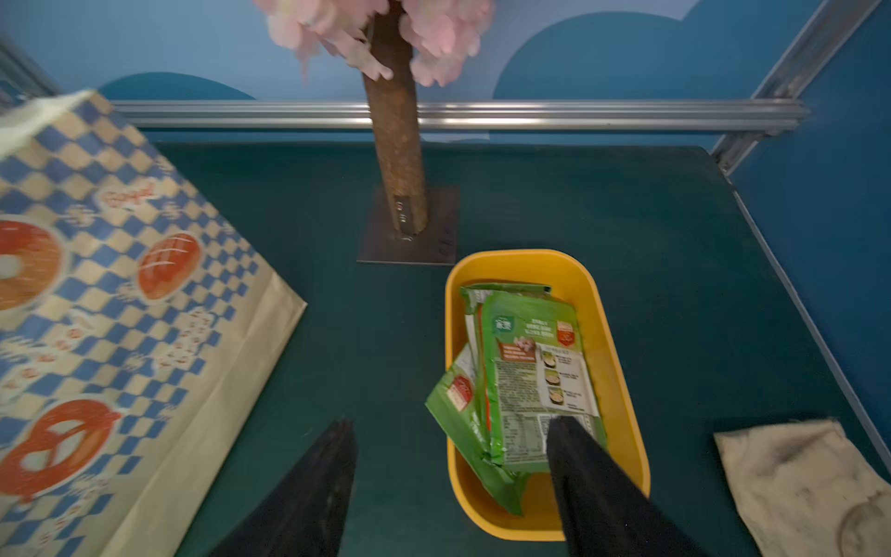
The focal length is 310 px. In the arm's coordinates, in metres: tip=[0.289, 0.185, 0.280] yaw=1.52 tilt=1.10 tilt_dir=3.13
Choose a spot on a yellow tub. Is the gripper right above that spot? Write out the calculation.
Yellow tub: pixel (515, 265)
Spot straight below the gripper: (462, 482)
Error right in the image ≈ 0.069 m
Error up in the image ≈ 0.207 m
Image right, in the arm's axes = (cos(yaw), sin(yaw)) = (cos(1.52), sin(1.52)) = (0.051, 0.999)
Image up, in the arm's axes = (-sin(yaw), cos(yaw)) = (-0.999, 0.051)
Move = error right × image right + error up × image up = 0.069 × (0.051, 0.999) + 0.207 × (-0.999, 0.051) = (-0.203, 0.079) m
New position = tip + move = (0.289, 0.185) + (-0.203, 0.079) = (0.086, 0.264) m
Length of the move = √((-0.203)² + 0.079²) = 0.218 m
Lined up (within 0.02 m)? 0.218 ≥ 0.02, so no
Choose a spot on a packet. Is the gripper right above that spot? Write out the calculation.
Packet: pixel (533, 378)
Spot straight below the gripper: (462, 482)
Error right in the image ≈ 0.075 m
Error up in the image ≈ 0.085 m
Image right, in the arm's axes = (cos(yaw), sin(yaw)) = (cos(1.52), sin(1.52)) = (0.051, 0.999)
Image up, in the arm's axes = (-sin(yaw), cos(yaw)) = (-0.999, 0.051)
Move = error right × image right + error up × image up = 0.075 × (0.051, 0.999) + 0.085 × (-0.999, 0.051) = (-0.081, 0.079) m
New position = tip + move = (0.289, 0.185) + (-0.081, 0.079) = (0.208, 0.264) m
Length of the move = √((-0.081)² + 0.079²) = 0.113 m
Lined up (within 0.02 m)? 0.113 ≥ 0.02, so no
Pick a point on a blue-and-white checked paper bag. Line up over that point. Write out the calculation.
Blue-and-white checked paper bag: pixel (150, 316)
Spot straight below the gripper: (462, 482)
Error right in the image ≈ -0.228 m
Error up in the image ≈ 0.089 m
Image right, in the arm's axes = (cos(yaw), sin(yaw)) = (cos(1.52), sin(1.52)) = (0.051, 0.999)
Image up, in the arm's axes = (-sin(yaw), cos(yaw)) = (-0.999, 0.051)
Move = error right × image right + error up × image up = -0.228 × (0.051, 0.999) + 0.089 × (-0.999, 0.051) = (-0.101, -0.223) m
New position = tip + move = (0.289, 0.185) + (-0.101, -0.223) = (0.188, -0.038) m
Length of the move = √((-0.101)² + (-0.223)²) = 0.245 m
Lined up already (within 0.02 m)? 0.245 ≥ 0.02, so no
